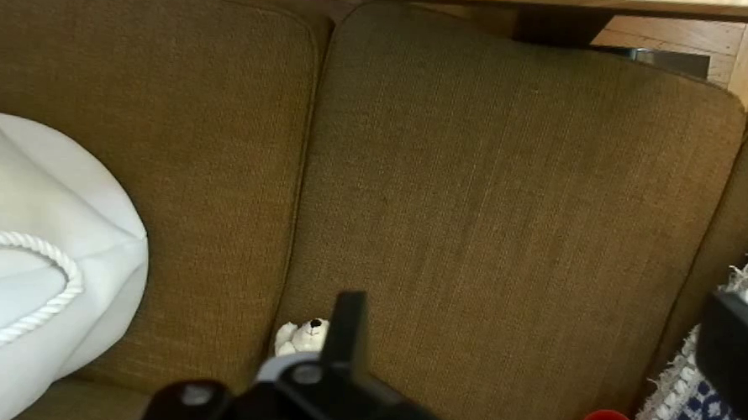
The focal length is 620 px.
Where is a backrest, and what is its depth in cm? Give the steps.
Pixel: (520, 164)
Opposite edges: (302, 183), (678, 289)
Size in pixels = √((678 − 302)² + (289 − 183)²) = 391 px
Physical size ≈ 52.8 cm
Depth = focal length × physical size / size in pixels = 620 × 52.8 / 391 = 83.7 cm
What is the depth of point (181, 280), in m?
0.87
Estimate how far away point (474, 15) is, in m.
0.82
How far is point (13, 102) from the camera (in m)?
0.86
